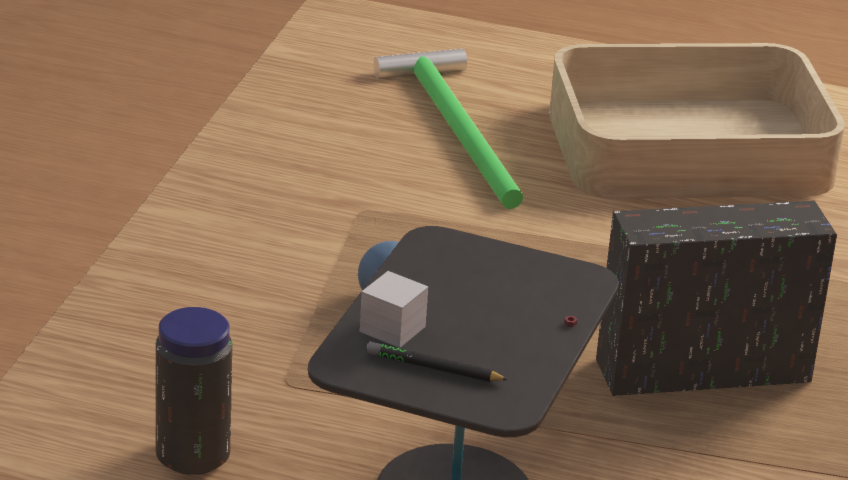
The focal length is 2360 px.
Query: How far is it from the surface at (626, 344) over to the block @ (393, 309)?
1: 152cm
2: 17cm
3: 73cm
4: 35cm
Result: 4
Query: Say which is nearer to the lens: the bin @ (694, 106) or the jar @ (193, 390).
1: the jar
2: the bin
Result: 1
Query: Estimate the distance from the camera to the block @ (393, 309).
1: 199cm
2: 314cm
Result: 1
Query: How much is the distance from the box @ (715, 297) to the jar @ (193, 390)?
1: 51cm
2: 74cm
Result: 1
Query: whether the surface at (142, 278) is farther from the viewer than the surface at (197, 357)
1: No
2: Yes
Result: 2
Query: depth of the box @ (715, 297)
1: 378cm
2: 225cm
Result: 2
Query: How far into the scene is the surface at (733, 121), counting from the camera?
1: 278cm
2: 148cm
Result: 1
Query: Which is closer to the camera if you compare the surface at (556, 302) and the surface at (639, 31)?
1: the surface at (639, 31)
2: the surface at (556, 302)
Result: 2
